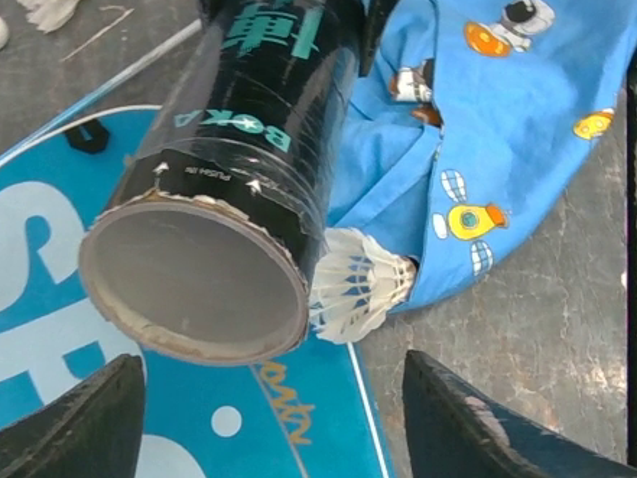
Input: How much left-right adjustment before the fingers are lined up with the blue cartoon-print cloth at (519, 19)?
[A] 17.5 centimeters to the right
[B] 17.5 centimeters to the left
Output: A
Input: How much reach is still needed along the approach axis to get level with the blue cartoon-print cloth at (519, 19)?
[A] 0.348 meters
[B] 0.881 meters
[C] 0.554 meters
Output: A
